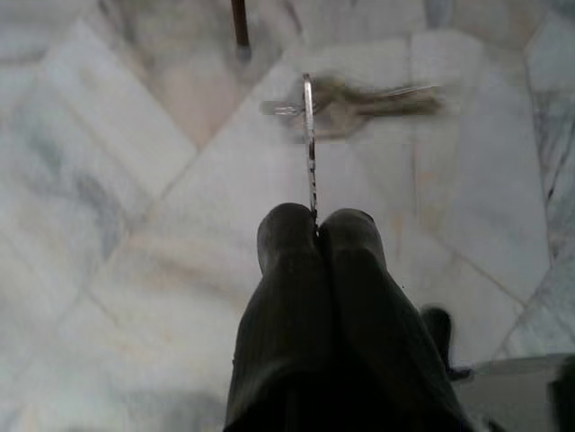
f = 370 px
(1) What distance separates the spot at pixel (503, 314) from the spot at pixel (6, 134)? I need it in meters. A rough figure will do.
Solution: About 0.95 m.
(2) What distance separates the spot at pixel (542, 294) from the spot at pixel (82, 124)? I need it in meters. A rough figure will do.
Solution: About 0.90 m.
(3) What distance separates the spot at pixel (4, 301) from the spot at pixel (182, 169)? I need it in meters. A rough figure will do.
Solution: About 0.37 m.
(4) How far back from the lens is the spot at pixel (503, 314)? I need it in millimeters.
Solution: 661 mm, roughly.
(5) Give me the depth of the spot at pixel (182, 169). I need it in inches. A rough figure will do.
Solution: Estimated at 26 in.
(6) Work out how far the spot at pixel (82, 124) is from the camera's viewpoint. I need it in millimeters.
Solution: The camera is 647 mm from the spot at pixel (82, 124).
